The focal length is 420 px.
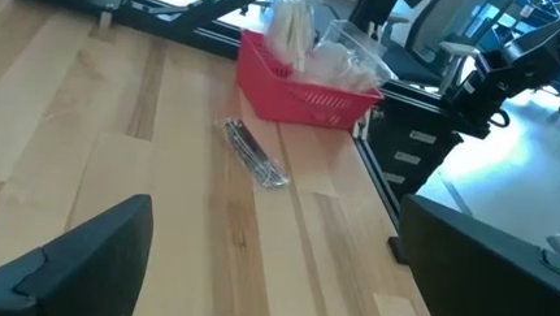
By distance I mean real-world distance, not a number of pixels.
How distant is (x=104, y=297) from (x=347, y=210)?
332mm

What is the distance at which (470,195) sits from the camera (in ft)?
8.281

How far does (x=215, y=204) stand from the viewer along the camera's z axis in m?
0.324

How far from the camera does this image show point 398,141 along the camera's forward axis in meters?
0.656

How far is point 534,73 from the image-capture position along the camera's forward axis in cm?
59.3

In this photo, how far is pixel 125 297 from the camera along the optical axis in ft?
0.281

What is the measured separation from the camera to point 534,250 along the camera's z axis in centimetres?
7.9

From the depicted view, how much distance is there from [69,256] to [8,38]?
0.406 m

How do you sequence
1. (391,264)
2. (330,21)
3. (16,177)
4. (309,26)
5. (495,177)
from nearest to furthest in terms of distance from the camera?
1. (16,177)
2. (391,264)
3. (309,26)
4. (330,21)
5. (495,177)

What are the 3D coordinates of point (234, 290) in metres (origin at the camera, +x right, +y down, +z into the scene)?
(-0.030, 0.084, 0.271)

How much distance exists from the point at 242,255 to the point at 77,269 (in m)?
0.238

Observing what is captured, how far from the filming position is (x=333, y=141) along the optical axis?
1.590 feet

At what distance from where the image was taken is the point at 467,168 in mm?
2810

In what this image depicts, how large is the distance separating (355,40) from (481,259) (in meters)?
0.457

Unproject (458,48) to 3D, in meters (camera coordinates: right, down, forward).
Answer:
(0.956, -0.592, 2.330)

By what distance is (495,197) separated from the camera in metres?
2.641

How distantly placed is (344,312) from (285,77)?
0.262 m

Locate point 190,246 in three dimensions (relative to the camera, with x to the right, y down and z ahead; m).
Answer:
(-0.061, 0.060, 0.283)

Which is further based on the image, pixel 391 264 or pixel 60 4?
pixel 60 4

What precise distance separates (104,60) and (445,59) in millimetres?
2399

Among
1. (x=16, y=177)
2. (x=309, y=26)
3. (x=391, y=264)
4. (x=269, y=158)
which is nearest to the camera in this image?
(x=16, y=177)

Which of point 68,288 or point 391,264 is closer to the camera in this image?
point 68,288

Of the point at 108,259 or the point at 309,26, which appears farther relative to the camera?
the point at 309,26
